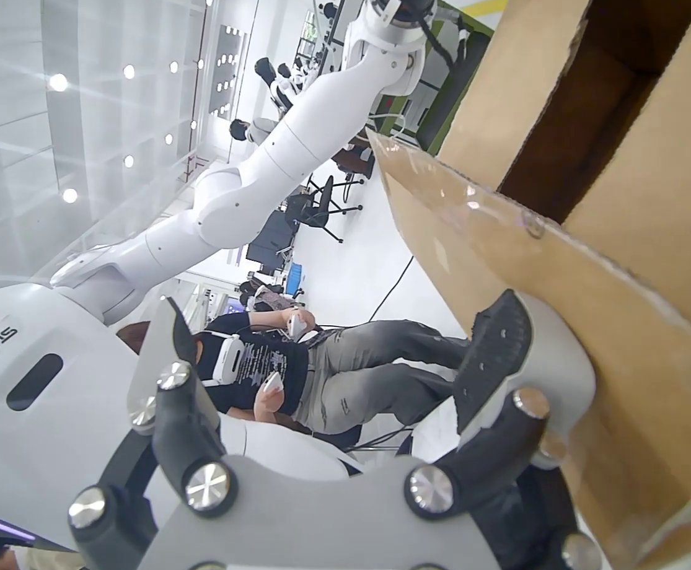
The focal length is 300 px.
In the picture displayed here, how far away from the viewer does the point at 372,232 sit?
269.3 centimetres

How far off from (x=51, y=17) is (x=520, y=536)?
5.44 m

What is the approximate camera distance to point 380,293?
2188 mm

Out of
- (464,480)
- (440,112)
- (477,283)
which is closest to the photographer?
(464,480)

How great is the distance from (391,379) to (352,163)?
2640mm

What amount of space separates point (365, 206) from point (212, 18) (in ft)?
17.65

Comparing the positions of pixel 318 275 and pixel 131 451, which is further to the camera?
pixel 318 275

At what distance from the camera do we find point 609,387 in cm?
7.5

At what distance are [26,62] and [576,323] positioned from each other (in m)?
5.28

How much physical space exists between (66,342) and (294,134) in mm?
377

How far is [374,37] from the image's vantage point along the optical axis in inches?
11.99

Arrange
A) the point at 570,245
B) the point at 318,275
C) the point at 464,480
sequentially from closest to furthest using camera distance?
the point at 464,480, the point at 570,245, the point at 318,275

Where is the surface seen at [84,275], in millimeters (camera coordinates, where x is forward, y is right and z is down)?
(439, -413, -15)

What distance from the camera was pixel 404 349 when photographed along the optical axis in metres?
0.99

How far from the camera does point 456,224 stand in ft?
0.41

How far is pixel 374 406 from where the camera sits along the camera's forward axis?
36.55 inches

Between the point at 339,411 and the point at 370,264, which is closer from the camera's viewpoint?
the point at 339,411

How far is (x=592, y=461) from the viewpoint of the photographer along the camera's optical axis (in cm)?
8.5

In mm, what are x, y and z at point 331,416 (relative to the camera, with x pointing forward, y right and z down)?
(975, -49, 433)

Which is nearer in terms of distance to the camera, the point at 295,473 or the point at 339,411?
the point at 295,473

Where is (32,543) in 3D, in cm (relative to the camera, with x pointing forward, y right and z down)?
(26.1, -33.1, 27.5)

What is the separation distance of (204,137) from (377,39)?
721.4 cm

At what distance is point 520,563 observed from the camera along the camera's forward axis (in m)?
0.06
